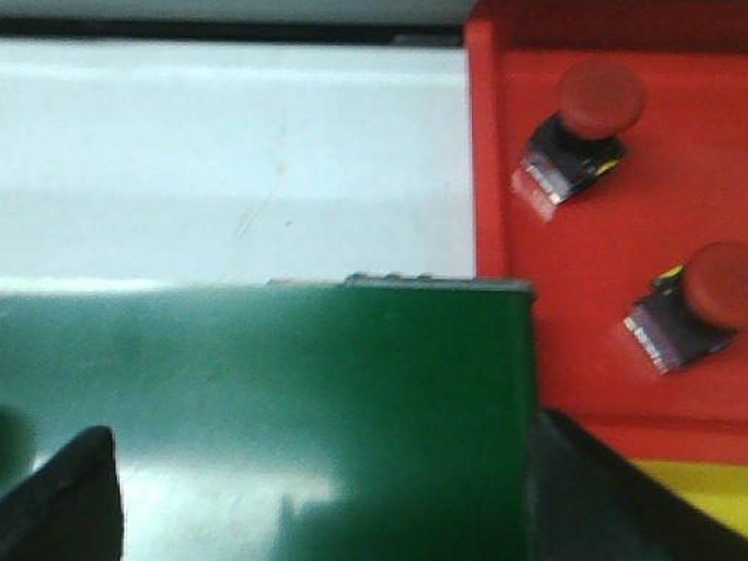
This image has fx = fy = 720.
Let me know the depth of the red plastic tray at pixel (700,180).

Approx. 15.0 inches.

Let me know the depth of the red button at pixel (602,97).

Approx. 12.5 inches.

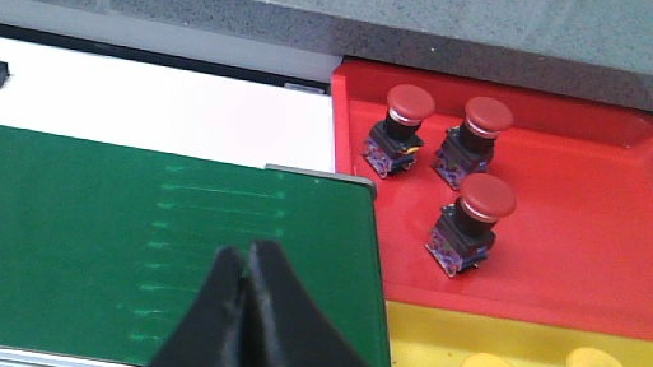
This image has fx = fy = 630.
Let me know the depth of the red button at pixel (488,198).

Approx. 16.8 inches.

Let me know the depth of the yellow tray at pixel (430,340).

Approx. 16.7 inches.

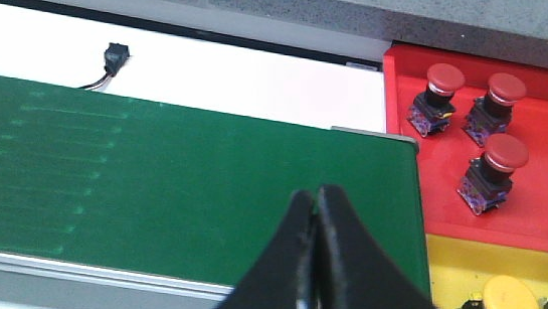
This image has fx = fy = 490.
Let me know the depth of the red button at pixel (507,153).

Approx. 16.8 inches.

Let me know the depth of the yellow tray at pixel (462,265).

Approx. 16.7 inches.

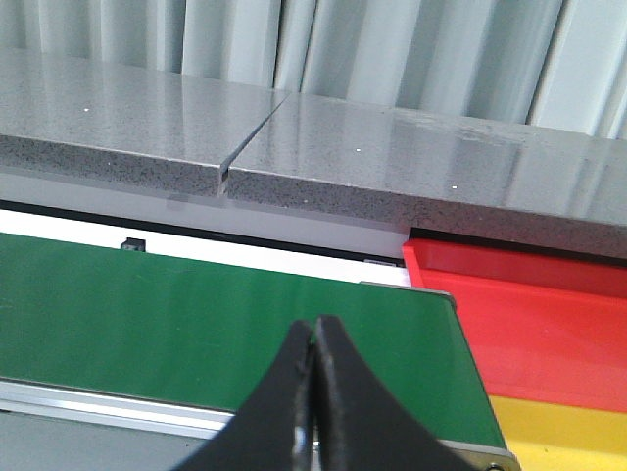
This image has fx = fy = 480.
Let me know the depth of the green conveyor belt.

Approx. 12.1 inches.

